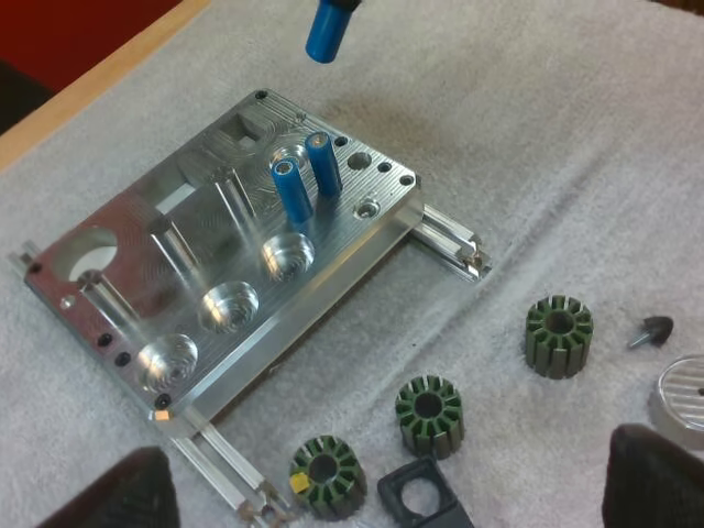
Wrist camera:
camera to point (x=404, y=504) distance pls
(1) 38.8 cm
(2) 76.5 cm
1
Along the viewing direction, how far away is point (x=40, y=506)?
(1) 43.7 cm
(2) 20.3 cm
1
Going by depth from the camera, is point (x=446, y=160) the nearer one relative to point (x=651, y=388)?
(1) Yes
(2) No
2
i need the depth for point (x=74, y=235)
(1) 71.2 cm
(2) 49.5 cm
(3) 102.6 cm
2
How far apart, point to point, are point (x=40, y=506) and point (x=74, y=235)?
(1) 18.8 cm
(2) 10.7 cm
1
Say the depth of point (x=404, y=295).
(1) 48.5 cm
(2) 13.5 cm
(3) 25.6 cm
1
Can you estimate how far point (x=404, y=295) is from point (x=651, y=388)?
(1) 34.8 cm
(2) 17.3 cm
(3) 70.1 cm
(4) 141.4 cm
2
